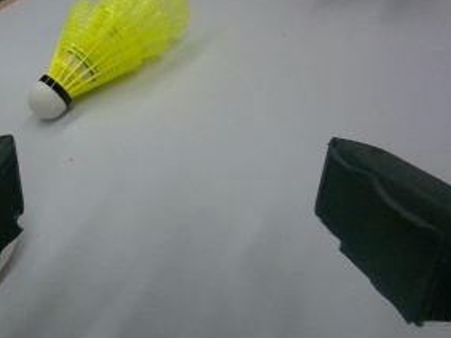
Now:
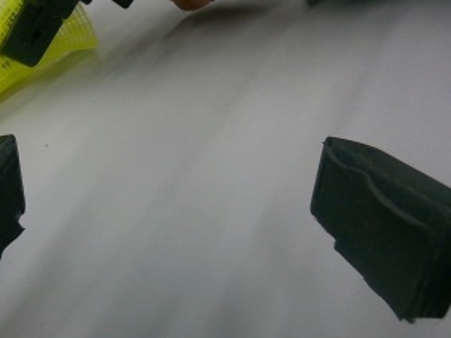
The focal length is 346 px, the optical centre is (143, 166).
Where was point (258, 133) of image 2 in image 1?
[266, 147]
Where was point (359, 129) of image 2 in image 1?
hidden
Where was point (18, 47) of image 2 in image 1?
moved
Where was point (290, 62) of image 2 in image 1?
[294, 84]
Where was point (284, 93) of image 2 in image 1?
[288, 111]
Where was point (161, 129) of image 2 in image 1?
[175, 144]
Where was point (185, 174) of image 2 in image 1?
[198, 185]
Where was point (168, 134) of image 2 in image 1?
[181, 148]
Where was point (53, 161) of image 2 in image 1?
[72, 173]
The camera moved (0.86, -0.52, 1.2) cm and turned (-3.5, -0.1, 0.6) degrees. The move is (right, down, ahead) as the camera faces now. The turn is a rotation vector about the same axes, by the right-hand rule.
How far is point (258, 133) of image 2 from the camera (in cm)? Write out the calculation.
In image 1: (266, 147)
Lens distortion: small
With the camera's turn undone = (266, 147) rotated by (3.5, 0.1, -0.6) degrees = (267, 124)
Parallax in x = 267 − 258 = 9 px, too small to triangulate
Depth by eye ≈ 17.1 cm
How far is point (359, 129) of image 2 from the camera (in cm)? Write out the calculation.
In image 1: hidden, so can't triangulate
Depth by eye ≈ 16.0 cm
